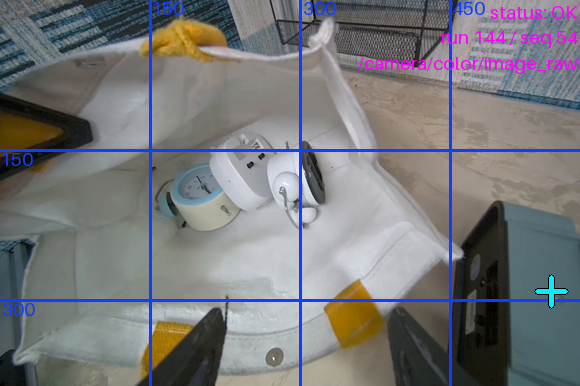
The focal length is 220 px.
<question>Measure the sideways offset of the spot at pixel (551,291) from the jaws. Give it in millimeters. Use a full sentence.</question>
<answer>Compared with the fingertips, the spot at pixel (551,291) sits off to the side by 140 mm right.</answer>
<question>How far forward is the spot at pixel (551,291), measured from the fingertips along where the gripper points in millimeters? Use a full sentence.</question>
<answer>The approach depth from the fingertips to the spot at pixel (551,291) is about 31 mm.</answer>
